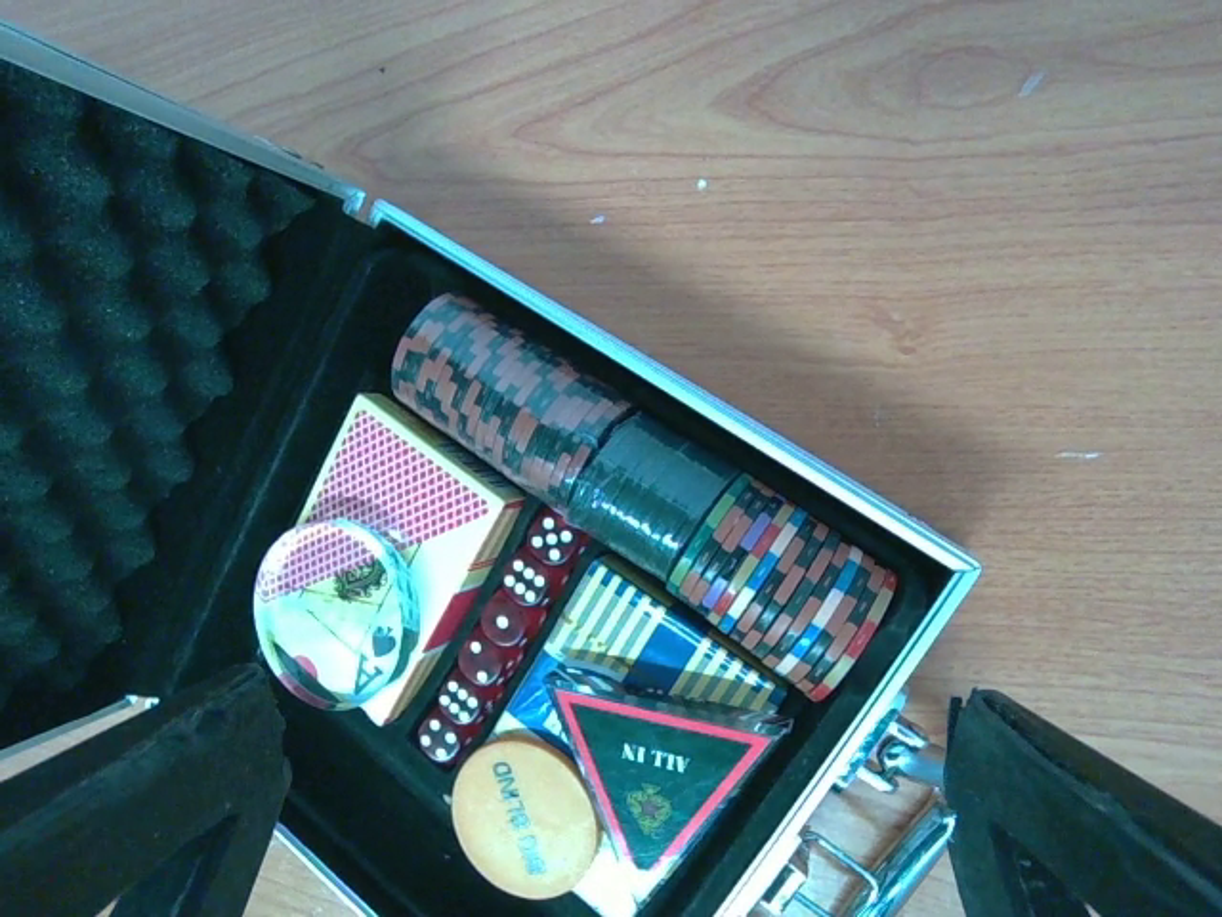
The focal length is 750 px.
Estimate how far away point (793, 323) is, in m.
0.226
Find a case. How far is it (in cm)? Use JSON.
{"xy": [205, 291], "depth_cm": 22.1}
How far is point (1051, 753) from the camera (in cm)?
7.4
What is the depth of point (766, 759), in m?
0.199
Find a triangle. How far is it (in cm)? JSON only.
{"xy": [663, 765], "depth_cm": 20.2}
